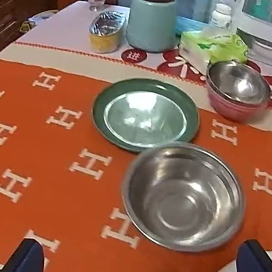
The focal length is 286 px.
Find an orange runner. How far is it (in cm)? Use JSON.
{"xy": [28, 150], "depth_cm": 42.0}
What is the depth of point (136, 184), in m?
0.362
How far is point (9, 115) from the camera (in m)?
0.463
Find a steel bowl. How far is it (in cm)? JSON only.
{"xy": [183, 197], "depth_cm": 38.8}
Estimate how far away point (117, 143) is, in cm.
42.0
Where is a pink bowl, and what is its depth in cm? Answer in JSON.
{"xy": [236, 109], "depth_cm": 44.4}
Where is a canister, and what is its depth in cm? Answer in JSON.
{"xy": [151, 16], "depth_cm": 53.8}
